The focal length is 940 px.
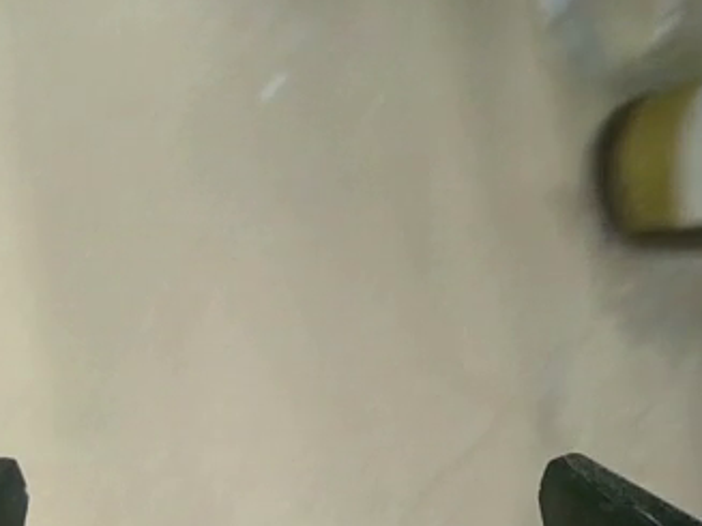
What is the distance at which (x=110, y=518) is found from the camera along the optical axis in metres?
0.334

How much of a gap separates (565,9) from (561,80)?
0.099 ft

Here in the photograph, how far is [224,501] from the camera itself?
0.355 m

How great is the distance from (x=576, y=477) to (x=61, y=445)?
0.785 ft

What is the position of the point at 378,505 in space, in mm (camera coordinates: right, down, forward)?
(12, 103, 387)

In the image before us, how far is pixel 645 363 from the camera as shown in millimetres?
457

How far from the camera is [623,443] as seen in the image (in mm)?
450

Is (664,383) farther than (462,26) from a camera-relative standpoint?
Yes

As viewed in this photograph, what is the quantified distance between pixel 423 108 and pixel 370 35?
37 millimetres

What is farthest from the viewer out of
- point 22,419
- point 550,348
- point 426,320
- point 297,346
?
point 550,348

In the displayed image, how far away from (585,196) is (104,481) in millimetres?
250

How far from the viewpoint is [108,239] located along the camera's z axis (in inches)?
13.29

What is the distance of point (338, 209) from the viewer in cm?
38.1

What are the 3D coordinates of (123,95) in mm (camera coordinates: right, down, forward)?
(-83, -60, 342)

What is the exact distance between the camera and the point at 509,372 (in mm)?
419

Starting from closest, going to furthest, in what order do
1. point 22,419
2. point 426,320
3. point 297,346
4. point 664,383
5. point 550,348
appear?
1. point 22,419
2. point 297,346
3. point 426,320
4. point 550,348
5. point 664,383

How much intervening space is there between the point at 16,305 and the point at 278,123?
122mm

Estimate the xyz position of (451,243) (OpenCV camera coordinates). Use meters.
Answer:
(0.042, -0.007, 0.406)

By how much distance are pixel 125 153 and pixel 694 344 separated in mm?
295

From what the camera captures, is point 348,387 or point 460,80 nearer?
point 348,387

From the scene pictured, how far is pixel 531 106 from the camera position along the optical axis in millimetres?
427

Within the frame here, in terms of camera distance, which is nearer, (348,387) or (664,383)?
(348,387)

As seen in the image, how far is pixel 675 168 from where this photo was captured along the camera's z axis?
1.282 ft
